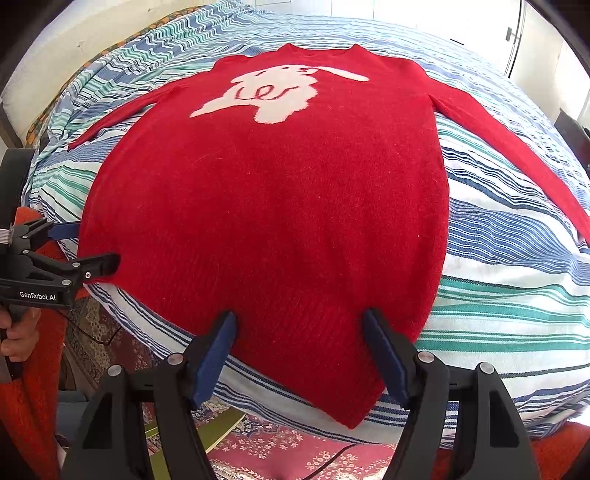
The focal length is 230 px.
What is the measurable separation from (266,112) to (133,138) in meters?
0.17

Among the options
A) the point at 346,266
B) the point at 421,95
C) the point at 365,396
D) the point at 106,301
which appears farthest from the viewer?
the point at 421,95

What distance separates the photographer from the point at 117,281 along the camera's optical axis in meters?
0.12

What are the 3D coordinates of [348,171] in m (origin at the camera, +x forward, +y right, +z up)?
(0.133, 0.031, 0.050)

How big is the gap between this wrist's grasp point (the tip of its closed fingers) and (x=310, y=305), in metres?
0.03

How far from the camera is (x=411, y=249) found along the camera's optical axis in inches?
4.29

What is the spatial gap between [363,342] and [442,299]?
0.159ft

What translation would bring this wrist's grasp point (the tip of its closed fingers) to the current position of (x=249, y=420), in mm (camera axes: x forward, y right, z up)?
(328, -126, -390)

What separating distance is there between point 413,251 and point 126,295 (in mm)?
183

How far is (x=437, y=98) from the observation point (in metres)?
0.19

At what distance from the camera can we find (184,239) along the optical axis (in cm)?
12.2

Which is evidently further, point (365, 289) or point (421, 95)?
point (421, 95)

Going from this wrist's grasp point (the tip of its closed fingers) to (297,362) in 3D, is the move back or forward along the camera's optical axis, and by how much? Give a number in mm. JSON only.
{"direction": "back", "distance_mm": 35}

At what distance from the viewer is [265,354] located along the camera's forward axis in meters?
0.10

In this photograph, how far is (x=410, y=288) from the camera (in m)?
0.10

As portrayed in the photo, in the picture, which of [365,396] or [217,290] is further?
[217,290]

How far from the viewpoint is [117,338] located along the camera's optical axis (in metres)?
0.56

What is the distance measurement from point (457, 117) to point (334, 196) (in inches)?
8.35

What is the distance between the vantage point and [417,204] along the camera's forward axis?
121mm

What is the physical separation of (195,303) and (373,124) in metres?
0.19

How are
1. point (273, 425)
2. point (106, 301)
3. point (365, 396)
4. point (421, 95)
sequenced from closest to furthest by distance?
1. point (365, 396)
2. point (106, 301)
3. point (421, 95)
4. point (273, 425)

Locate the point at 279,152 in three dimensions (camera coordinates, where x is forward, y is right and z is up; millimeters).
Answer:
(142, -12, 67)

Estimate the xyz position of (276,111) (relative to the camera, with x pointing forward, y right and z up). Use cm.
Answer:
(17.3, -1.9, 12.5)

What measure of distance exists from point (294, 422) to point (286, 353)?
0.04 metres

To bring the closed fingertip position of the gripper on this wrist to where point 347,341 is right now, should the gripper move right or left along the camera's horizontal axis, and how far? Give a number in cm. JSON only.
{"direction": "right", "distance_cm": 2.1}

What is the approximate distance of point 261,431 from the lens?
0.44 m

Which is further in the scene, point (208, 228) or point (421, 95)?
point (421, 95)
